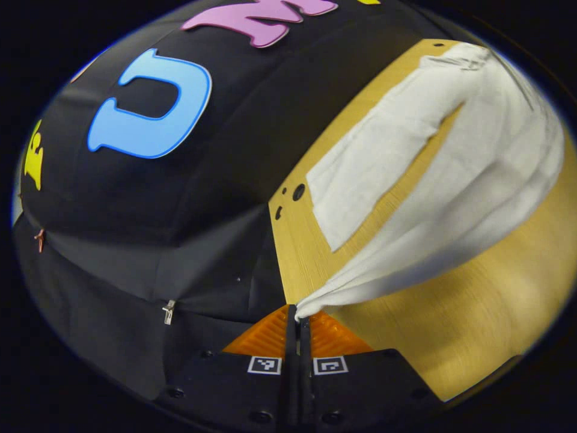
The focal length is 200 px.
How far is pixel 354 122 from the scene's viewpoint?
0.437 m

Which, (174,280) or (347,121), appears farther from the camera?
(174,280)

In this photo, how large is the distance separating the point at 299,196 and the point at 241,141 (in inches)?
9.17

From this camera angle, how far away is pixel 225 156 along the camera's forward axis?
1.558ft

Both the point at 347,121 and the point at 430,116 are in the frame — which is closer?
the point at 430,116

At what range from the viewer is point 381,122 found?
33.4 cm

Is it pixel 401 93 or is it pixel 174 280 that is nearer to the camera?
pixel 401 93

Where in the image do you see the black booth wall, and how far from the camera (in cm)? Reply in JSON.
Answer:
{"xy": [155, 240], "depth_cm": 54.1}

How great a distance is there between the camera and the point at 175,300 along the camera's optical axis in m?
0.528

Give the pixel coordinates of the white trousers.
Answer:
[473,181]

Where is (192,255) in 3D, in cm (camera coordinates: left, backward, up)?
(33.6, -59.5, -15.2)

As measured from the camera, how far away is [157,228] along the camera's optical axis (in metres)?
0.522

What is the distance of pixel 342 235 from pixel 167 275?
595 millimetres

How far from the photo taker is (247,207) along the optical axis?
659mm

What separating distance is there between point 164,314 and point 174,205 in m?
0.426

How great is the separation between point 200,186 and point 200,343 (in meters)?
0.592

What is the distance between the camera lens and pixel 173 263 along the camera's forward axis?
0.563 metres

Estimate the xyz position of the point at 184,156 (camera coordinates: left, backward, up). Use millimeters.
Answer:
(267, -421, 174)

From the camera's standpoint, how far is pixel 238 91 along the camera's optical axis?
350 mm

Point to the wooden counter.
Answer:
[485, 313]
